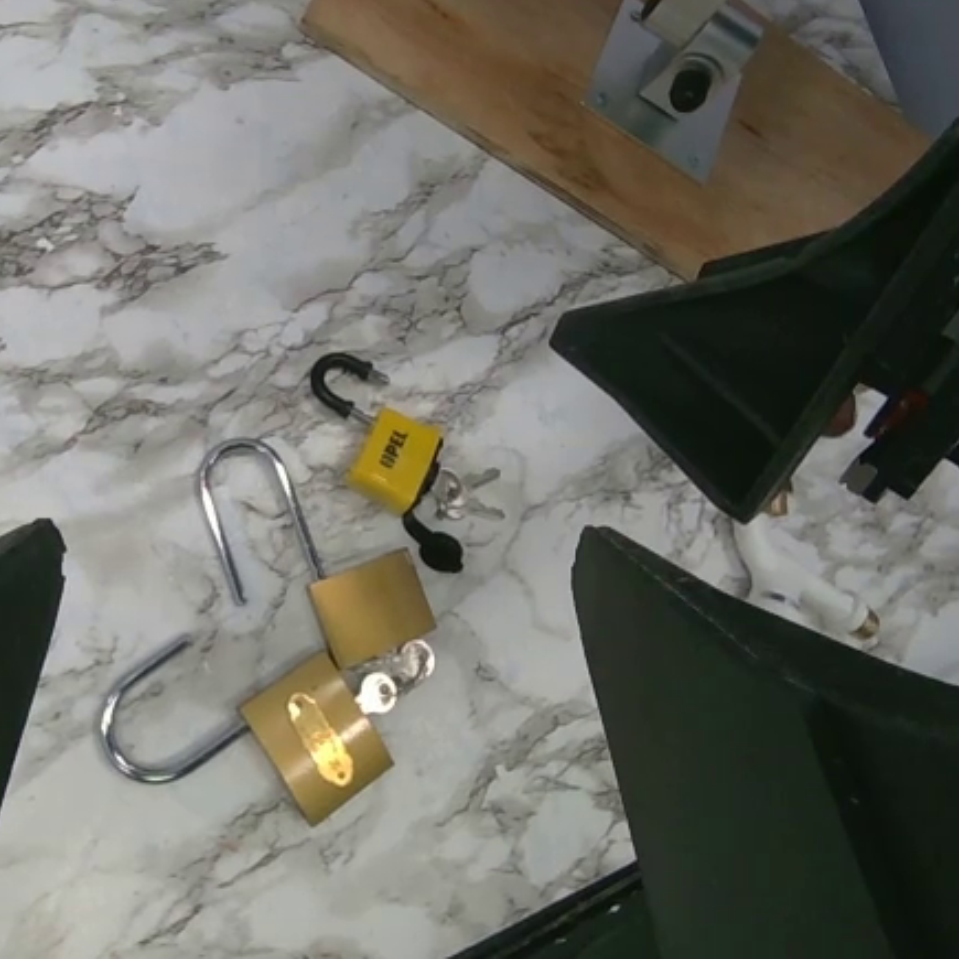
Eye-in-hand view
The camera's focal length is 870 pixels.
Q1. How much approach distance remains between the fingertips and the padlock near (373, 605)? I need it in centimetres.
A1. 13.3 cm

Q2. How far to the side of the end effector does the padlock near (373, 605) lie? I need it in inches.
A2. right 0.7 in

